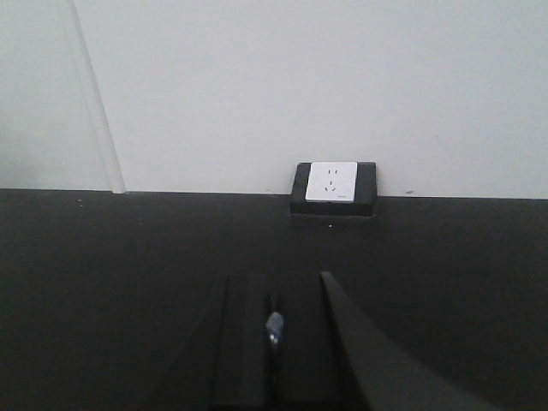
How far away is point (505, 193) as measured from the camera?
702 millimetres

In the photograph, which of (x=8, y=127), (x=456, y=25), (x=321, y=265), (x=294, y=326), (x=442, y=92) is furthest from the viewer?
(x=8, y=127)

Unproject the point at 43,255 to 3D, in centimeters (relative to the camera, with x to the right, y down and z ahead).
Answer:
(-38.1, 10.7, 70.5)

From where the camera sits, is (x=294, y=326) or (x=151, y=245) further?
(x=151, y=245)

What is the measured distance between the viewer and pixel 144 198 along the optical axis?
903mm

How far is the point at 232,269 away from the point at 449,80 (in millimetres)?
441

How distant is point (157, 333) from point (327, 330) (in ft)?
1.444

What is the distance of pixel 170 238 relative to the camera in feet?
2.326

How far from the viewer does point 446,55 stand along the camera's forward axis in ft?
2.128

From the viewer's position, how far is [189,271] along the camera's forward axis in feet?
1.982

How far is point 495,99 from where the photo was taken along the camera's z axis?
652 mm

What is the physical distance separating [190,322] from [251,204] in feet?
1.107

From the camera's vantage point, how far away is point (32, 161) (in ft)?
3.299

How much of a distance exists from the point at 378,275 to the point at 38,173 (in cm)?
85.1

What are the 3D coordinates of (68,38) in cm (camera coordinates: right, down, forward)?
(-40.1, -30.1, 83.7)

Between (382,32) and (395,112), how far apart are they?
0.129 meters

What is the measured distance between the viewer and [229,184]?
864 mm

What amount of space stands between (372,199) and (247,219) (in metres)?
0.216

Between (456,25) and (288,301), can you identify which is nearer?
(288,301)

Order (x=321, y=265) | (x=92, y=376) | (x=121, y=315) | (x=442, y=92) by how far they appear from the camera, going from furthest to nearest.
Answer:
(x=442, y=92), (x=321, y=265), (x=121, y=315), (x=92, y=376)

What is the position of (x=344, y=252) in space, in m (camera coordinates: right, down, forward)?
(0.102, 0.088, 0.606)

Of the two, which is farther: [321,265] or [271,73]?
[271,73]

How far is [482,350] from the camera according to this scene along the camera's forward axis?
40.9cm
